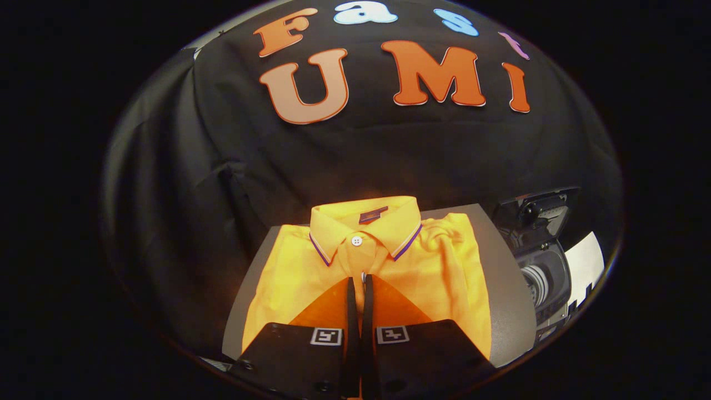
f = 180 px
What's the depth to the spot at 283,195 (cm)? Looks like 74.1 cm.
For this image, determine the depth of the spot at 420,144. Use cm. Around 59.6 cm.
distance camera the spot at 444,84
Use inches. Looks like 16.9 in.
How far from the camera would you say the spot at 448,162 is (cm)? 63.9 cm.
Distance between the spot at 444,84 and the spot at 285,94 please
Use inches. It's about 21.8 in.
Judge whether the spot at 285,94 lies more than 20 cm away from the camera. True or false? True.
